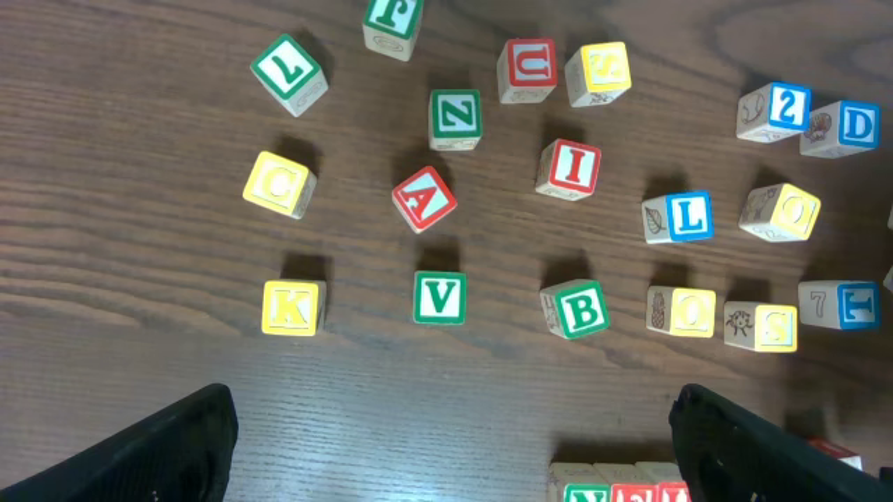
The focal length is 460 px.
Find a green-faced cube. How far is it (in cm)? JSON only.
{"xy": [454, 106], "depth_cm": 27.3}
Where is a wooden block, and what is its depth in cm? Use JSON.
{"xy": [779, 215], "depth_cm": 29.4}
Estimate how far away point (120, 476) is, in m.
0.064
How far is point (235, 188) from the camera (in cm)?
28.6
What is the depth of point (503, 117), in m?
0.307
